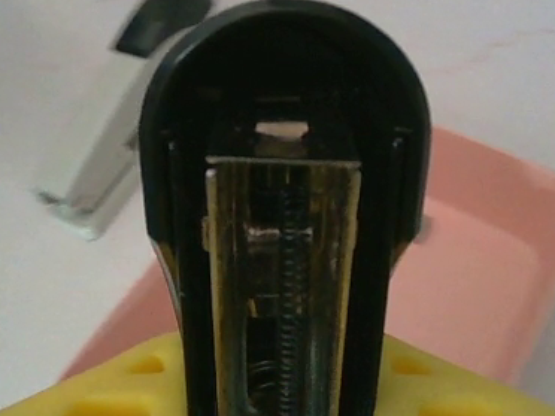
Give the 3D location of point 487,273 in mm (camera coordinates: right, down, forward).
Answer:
(88, 27, 248)

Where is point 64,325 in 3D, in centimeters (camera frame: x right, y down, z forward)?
(-9.7, 5.4, 27.2)

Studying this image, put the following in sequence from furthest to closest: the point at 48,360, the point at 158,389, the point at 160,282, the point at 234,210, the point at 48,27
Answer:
1. the point at 48,27
2. the point at 48,360
3. the point at 160,282
4. the point at 158,389
5. the point at 234,210

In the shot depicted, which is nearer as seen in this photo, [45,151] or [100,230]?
[100,230]

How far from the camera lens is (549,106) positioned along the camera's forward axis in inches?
11.52

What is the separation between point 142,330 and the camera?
0.773 ft

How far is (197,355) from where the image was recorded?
0.202ft

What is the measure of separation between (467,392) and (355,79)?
4.2 centimetres

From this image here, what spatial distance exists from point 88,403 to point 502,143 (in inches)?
10.18

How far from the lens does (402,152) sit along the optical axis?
0.06m

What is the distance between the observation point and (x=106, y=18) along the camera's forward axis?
39.7 cm

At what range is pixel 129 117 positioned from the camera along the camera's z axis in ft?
0.95

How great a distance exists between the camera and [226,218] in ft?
0.17

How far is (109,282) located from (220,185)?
0.25 m

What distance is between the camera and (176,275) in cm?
5.9

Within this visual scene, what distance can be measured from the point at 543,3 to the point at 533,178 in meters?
0.16

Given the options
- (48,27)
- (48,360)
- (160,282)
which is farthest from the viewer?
(48,27)

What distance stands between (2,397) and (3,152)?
147mm

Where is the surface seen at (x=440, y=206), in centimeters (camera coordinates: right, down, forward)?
(7.5, -0.1, 26.9)

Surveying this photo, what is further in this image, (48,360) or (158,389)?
(48,360)

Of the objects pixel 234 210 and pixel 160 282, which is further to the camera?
pixel 160 282

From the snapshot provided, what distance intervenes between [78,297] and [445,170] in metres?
0.18

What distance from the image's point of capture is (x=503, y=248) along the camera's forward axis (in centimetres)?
25.3
